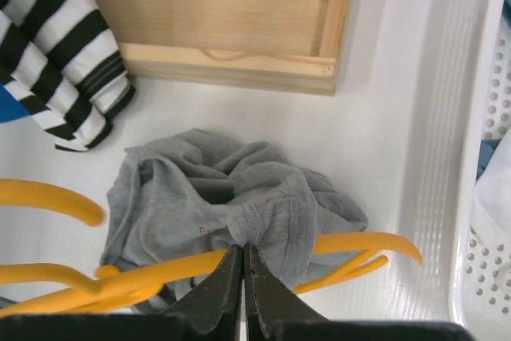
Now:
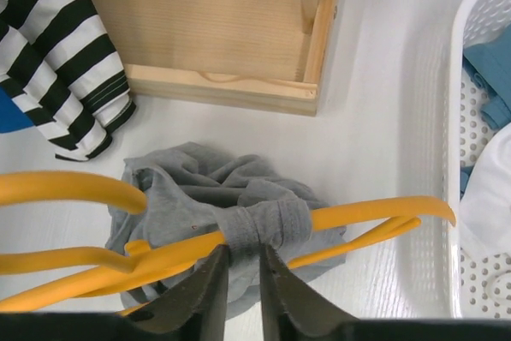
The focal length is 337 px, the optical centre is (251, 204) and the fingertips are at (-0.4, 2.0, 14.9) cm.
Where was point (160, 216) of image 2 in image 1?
[162, 212]
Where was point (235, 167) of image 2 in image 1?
[244, 156]
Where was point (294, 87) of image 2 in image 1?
[308, 63]
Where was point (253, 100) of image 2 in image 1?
[263, 79]
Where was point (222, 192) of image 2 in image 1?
[229, 184]
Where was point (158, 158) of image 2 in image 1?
[159, 147]
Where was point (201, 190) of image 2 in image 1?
[206, 183]
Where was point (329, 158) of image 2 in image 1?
[348, 143]
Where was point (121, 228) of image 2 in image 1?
[121, 224]
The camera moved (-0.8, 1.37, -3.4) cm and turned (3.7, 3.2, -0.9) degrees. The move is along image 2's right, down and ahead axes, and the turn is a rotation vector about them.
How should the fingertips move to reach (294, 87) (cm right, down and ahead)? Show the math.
In image 1: (308, 63)
Lens distortion: small
With the camera's turn undone = (308, 63) rotated by (-3.7, -3.2, 0.9) degrees = (290, 90)
Shift in x = 290 - 294 = -4 px, too small to triangulate
Depth ≈ 33.3 cm
Right of the camera = (x - centre x) * depth / focal length = (294 - 251) * 33.3 / 337 = 4.2 cm
Down from the camera = (y - centre y) * depth / focal length = (87 - 204) * 33.3 / 337 = -11.6 cm
Offset = (right, down, depth) - fingertips = (4.2, -11.6, 33.3) - (-0.4, 2.0, 14.9) = (4.6, -13.6, 18.4) cm
Would closing now pinch that exact spot? no
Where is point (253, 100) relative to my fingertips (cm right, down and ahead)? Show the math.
In image 1: (263, 79)
Lens distortion: small
With the camera's turn undone = (263, 79) rotated by (-3.7, -3.2, 0.9) degrees = (246, 103)
Shift in x = 246 - 253 = -7 px, too small to triangulate
Depth ≈ 36.6 cm
Right of the camera = (x - centre x) * depth / focal length = (253 - 251) * 36.6 / 337 = 0.2 cm
Down from the camera = (y - centre y) * depth / focal length = (100 - 204) * 36.6 / 337 = -11.3 cm
Offset = (right, down, depth) - fingertips = (0.2, -11.3, 36.6) - (-0.4, 2.0, 14.9) = (0.6, -13.3, 21.7) cm
Would closing now pinch that exact spot? no
